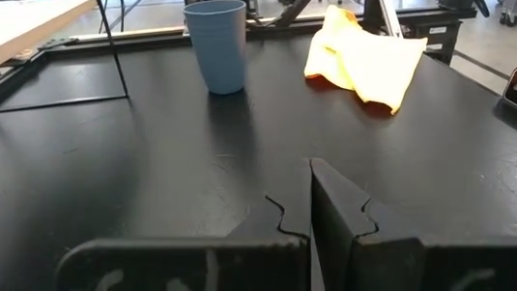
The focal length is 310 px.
I'm about to grab the blue cup. How wide is it, in centimetres? Answer in a sentence.
The true width of the blue cup is 7.1 cm.
Next: overall length of the blue cup. In centimetres, please. Answer in a sentence.
The span of the blue cup along its longest direction is 13.7 cm.
